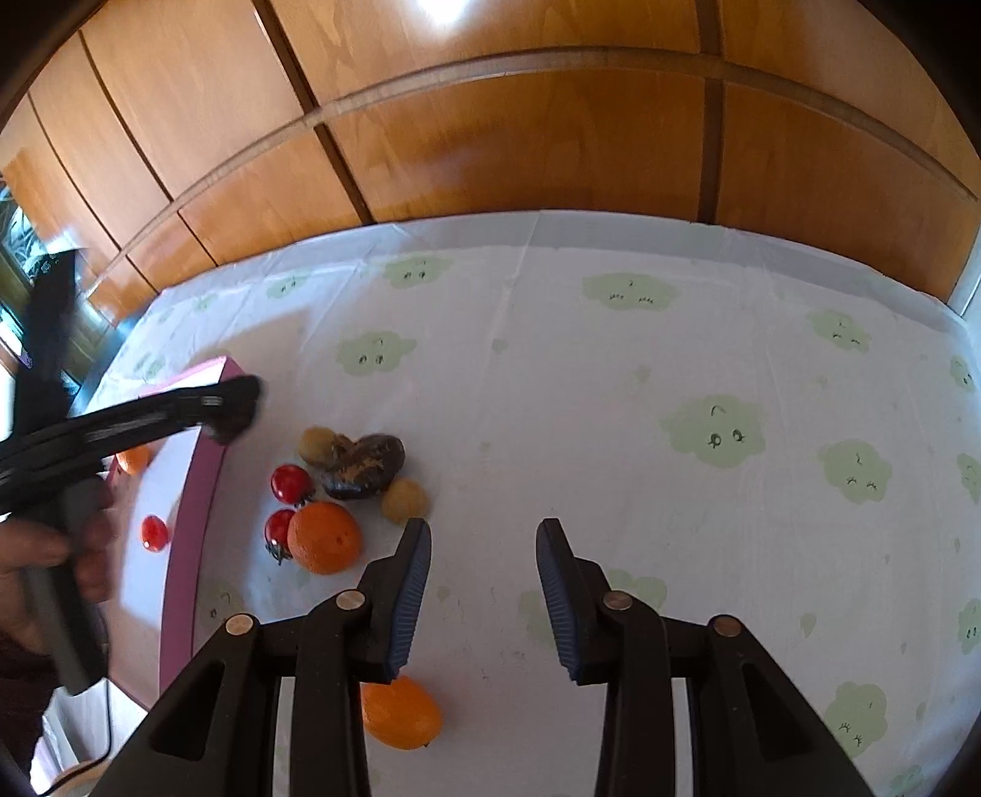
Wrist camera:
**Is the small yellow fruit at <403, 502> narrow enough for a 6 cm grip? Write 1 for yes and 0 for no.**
1

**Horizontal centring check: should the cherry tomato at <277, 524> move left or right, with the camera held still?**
Right

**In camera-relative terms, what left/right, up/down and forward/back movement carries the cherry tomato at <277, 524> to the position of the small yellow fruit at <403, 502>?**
Right by 7.6 cm, up by 1.7 cm, back by 0.2 cm

